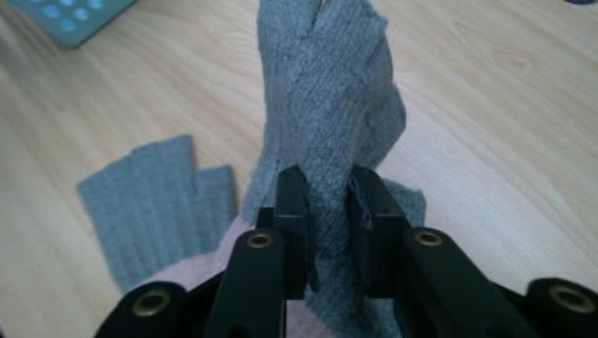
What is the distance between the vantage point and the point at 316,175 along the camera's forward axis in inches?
3.47

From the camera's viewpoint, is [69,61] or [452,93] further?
[69,61]

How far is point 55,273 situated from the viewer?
0.739ft

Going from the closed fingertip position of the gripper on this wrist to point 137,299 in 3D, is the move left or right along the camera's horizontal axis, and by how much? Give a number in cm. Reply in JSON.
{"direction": "left", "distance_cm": 3.9}

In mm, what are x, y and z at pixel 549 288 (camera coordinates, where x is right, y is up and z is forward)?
(45, -22, 55)

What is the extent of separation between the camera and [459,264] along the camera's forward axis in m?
0.060

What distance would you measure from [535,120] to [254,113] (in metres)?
0.214

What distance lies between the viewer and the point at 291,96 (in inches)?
3.52

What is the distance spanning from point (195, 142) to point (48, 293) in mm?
152

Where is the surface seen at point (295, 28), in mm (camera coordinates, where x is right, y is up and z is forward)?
(-1, 41, 90)

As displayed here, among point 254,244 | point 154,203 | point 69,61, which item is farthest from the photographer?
point 69,61

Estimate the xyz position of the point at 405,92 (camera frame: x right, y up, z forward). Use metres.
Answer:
(0.085, 0.061, 0.243)

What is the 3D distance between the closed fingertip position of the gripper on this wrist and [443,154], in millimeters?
152

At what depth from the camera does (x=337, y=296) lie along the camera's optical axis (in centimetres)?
8.8

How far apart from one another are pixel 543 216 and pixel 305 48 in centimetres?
21.6

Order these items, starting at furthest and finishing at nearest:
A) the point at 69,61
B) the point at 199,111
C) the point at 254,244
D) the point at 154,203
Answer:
the point at 69,61 → the point at 199,111 → the point at 154,203 → the point at 254,244

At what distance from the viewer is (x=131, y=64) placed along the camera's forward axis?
0.889 ft

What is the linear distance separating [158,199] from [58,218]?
8.6cm

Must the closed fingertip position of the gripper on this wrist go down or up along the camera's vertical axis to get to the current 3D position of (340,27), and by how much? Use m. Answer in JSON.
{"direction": "up", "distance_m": 0.048}

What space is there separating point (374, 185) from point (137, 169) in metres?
0.209

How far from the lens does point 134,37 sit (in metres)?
0.279

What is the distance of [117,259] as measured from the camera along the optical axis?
22.0 cm

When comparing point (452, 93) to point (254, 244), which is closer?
point (254, 244)

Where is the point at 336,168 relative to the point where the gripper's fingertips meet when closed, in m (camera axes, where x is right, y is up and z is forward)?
(0.002, 0.007, -0.024)

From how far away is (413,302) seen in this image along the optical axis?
6.4 cm

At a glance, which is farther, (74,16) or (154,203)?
(74,16)

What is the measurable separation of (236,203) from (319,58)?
16.0 cm
